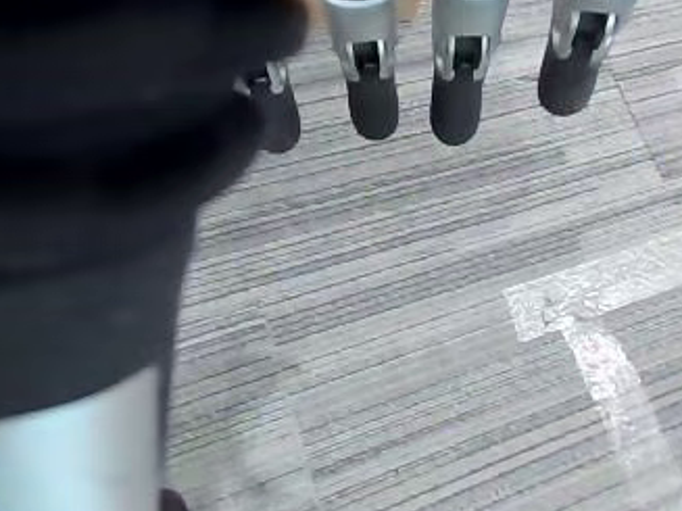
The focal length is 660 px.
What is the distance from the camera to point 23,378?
0.072 metres

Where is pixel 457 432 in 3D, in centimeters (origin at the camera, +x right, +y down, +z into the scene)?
(9.4, 14.3, 53.3)

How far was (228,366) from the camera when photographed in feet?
1.731

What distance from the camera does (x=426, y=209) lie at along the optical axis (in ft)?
1.893

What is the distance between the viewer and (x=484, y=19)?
14.3cm

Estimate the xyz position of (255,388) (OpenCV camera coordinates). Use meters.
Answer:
(-0.068, 0.105, 0.525)

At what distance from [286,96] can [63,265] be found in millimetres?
106

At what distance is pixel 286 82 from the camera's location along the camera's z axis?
156 mm

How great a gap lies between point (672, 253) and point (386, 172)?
0.270 m

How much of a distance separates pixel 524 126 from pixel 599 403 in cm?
25.5

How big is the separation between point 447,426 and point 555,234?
196 mm

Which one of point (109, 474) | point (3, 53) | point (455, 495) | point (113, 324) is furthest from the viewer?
point (455, 495)

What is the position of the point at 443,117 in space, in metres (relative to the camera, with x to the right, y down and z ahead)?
(0.029, -0.040, 0.188)

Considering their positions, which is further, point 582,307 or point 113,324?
point 582,307

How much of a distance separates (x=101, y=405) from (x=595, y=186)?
0.585m

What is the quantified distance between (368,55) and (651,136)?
549 millimetres

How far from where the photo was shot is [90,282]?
6.4 centimetres

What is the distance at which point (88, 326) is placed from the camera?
0.226 ft

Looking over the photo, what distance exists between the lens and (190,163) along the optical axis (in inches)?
2.43

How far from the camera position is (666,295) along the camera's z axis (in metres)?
0.578

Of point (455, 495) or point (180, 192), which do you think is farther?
point (455, 495)

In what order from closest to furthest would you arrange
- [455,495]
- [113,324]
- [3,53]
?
[3,53] < [113,324] < [455,495]
